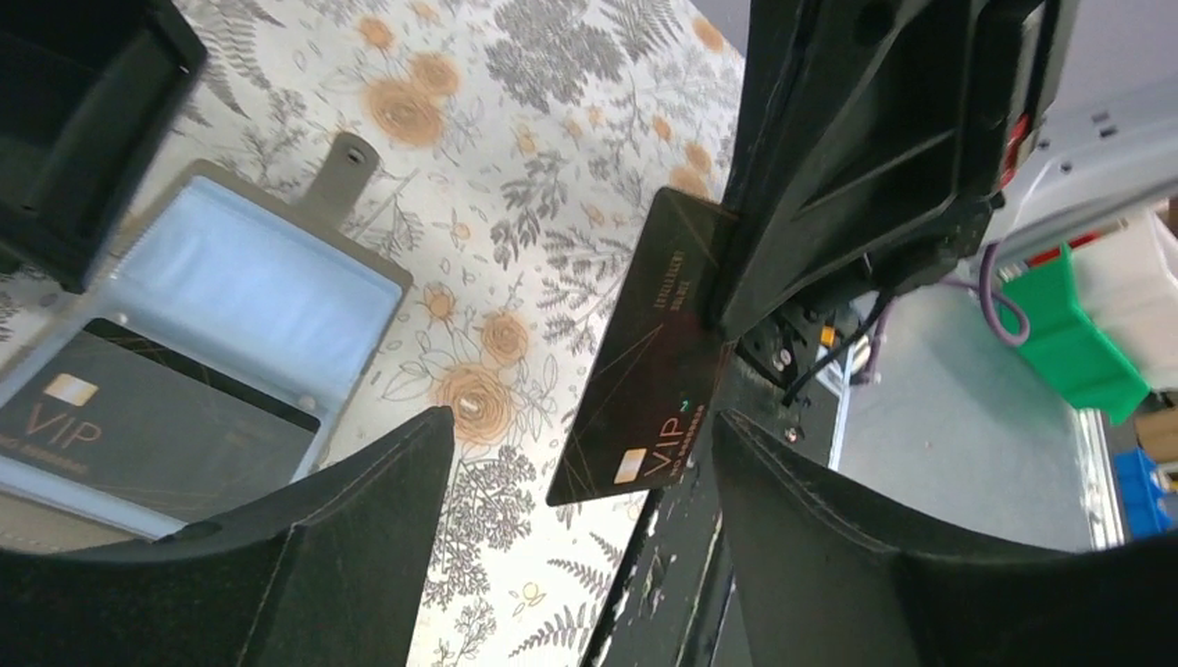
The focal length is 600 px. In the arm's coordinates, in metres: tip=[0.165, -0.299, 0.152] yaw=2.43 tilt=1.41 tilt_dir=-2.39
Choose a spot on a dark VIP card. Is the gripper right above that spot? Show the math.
Dark VIP card: at (660, 361)
Spot straight below the gripper: (583, 415)
Error right in the image ≈ 0.016 m
Error up in the image ≈ 0.015 m
Image right, in the arm's axes = (cos(yaw), sin(yaw)) = (cos(2.43), sin(2.43)) = (-0.757, 0.653)
Image up, in the arm's axes = (-sin(yaw), cos(yaw)) = (-0.653, -0.757)
Move = error right × image right + error up × image up = 0.016 × (-0.757, 0.653) + 0.015 × (-0.653, -0.757) = (-0.022, -0.001) m
Goal = tip + move = (0.165, -0.299) + (-0.022, -0.001) = (0.143, -0.300) m
Distance to move = √((-0.022)² + (-0.001)²) = 0.022 m
Lined up (within 0.02 m)? 0.022 ≥ 0.02, so no
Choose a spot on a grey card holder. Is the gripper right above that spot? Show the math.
Grey card holder: at (178, 395)
Spot straight below the gripper: (583, 415)
Error right in the image ≈ -0.093 m
Error up in the image ≈ 0.030 m
Image right, in the arm's axes = (cos(yaw), sin(yaw)) = (cos(2.43), sin(2.43)) = (-0.757, 0.653)
Image up, in the arm's axes = (-sin(yaw), cos(yaw)) = (-0.653, -0.757)
Move = error right × image right + error up × image up = -0.093 × (-0.757, 0.653) + 0.030 × (-0.653, -0.757) = (0.051, -0.083) m
Goal = tip + move = (0.165, -0.299) + (0.051, -0.083) = (0.216, -0.382) m
Distance to move = √(0.051² + (-0.083)²) = 0.097 m
Lined up (within 0.02 m)? 0.097 ≥ 0.02, so no
